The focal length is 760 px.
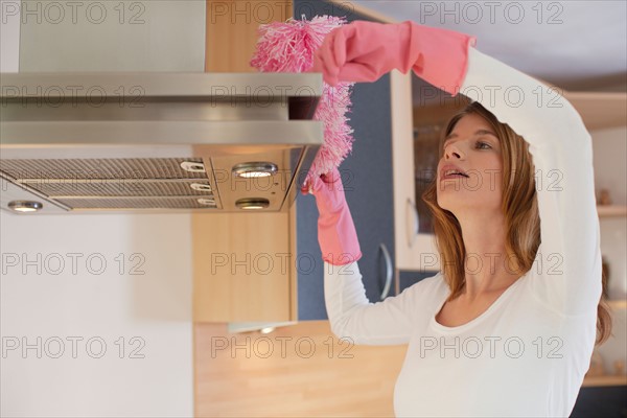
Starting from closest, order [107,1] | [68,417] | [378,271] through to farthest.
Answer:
[107,1] → [68,417] → [378,271]

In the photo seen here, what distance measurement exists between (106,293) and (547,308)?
3.78 feet

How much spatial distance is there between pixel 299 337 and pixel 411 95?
2.74 ft

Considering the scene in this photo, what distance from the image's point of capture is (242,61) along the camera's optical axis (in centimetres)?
191

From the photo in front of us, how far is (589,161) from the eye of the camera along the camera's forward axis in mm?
1002

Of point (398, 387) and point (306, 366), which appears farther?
point (306, 366)

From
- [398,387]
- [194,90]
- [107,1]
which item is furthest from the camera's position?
[398,387]

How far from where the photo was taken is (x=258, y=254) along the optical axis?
76.6 inches

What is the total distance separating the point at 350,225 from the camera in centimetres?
149

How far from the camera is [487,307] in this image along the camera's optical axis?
129cm

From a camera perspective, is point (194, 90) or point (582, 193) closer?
point (194, 90)

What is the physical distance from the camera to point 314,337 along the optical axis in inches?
94.0

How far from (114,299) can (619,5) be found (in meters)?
1.73

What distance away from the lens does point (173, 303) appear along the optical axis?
1977mm

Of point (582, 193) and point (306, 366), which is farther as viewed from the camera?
point (306, 366)

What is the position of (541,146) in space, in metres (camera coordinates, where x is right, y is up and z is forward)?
(0.30, 0.08, 0.99)

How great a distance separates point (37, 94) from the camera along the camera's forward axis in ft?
2.70

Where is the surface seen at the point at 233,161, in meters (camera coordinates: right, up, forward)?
(-0.09, 0.06, 0.90)

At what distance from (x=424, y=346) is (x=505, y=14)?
55.4 inches

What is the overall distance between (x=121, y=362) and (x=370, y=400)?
3.26 feet

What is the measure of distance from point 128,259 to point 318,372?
0.79 m

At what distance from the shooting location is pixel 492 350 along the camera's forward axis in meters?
1.19

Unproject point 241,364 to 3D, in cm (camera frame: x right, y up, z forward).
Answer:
(-20, -44, 217)
